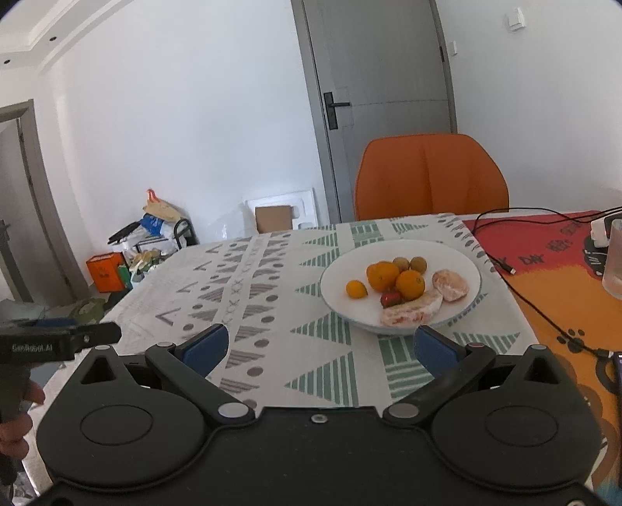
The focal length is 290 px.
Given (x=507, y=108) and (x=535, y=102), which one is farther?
(x=507, y=108)

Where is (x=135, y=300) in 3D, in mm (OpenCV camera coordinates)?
(-358, 84, 479)

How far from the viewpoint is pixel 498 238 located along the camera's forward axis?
1.555ft

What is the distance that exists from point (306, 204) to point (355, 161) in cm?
41.0

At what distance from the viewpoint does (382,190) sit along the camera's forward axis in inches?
31.18

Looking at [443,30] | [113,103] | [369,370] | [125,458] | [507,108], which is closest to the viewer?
[125,458]

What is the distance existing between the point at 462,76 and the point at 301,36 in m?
0.96

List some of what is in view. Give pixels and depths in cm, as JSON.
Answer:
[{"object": "fruit plate", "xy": [338, 280], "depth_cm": 39.0}]

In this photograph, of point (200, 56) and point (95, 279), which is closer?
point (200, 56)

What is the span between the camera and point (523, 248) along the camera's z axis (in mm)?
425

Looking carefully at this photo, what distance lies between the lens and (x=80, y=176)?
1.82m

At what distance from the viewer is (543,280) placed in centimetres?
33.7

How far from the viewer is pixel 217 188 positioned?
6.035 feet

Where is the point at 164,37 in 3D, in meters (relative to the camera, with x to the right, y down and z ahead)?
(-1.073, -1.516, 1.350)

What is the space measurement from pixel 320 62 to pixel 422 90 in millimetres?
630

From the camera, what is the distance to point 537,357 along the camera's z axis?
0.223ft

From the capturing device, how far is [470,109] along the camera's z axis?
1280 mm

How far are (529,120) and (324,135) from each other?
115.9 centimetres
